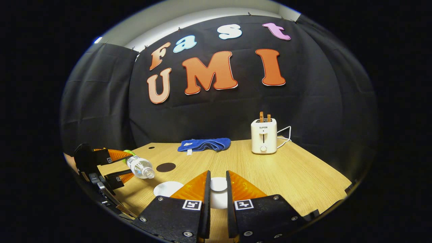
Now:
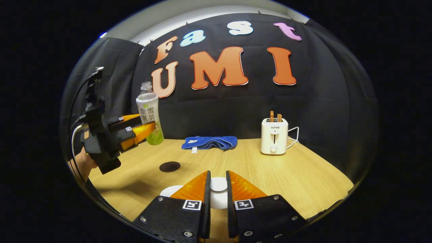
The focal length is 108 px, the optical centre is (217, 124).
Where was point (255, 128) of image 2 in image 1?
[246, 129]
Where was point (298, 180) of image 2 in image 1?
[287, 177]
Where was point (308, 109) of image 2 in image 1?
[299, 108]
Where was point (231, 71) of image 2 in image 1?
[221, 75]
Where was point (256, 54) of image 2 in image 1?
[245, 57]
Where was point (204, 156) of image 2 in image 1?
[198, 158]
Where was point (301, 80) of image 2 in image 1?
[290, 79]
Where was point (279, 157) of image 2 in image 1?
[269, 156]
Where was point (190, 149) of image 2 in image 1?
[186, 151]
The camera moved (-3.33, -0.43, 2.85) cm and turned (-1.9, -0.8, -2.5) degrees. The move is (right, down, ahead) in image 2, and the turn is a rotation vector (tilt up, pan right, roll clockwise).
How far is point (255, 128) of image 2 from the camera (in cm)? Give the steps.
Same point in image 1: (246, 129)
Lens distortion: small
With the camera's turn undone = (246, 129) rotated by (1.9, 0.8, 2.5) degrees = (247, 127)
Shift in x = 247 − 255 = -8 px, too small to triangulate
Estimated depth ≈ 62.2 cm
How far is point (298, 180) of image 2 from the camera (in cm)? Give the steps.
Same point in image 1: (287, 177)
Lens distortion: too large to triangulate
Estimated depth ≈ 20.1 cm
